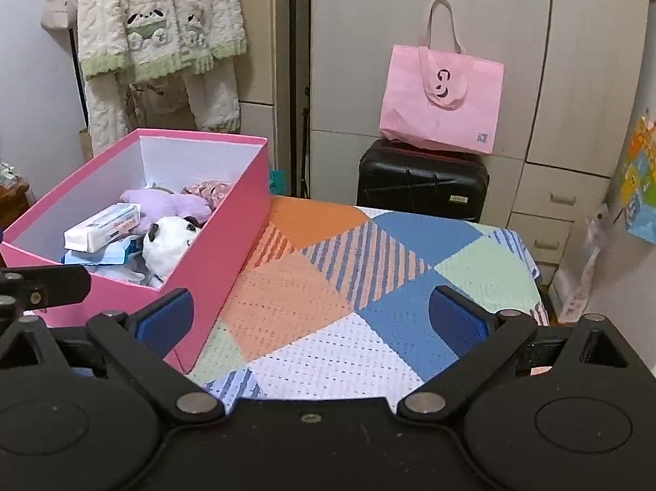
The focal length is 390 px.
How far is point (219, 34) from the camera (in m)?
1.086
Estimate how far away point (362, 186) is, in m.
1.033
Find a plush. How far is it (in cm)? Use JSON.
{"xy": [170, 237], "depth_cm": 36.6}
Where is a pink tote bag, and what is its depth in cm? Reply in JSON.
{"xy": [441, 102], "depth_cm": 94.3}
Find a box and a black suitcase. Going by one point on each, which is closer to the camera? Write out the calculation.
Box: pixel (173, 160), depth ≈ 52.2 cm
Black suitcase: pixel (400, 176), depth ≈ 97.7 cm
Compare the depths: 52.2 < 97.7
Closer to the camera: box
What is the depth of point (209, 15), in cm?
107.9
